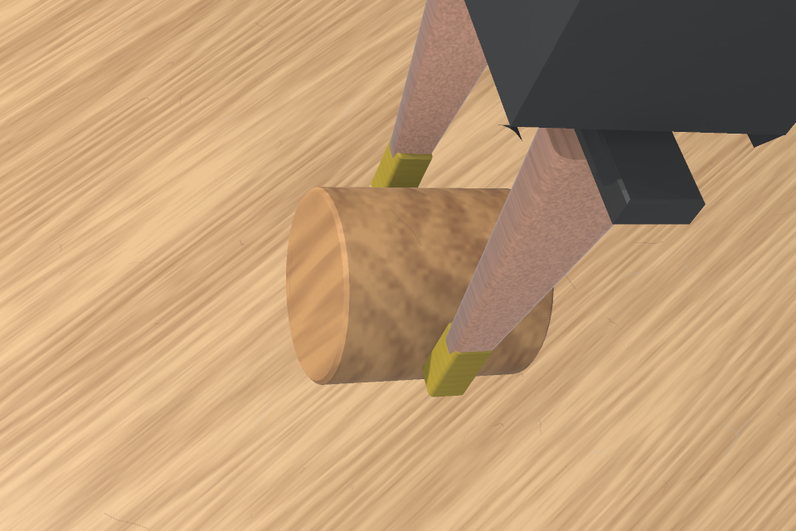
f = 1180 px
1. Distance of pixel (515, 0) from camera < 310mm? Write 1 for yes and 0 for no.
1
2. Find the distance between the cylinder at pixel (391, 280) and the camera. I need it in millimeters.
244
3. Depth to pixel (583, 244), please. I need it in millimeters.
210
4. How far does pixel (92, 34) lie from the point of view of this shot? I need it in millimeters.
535
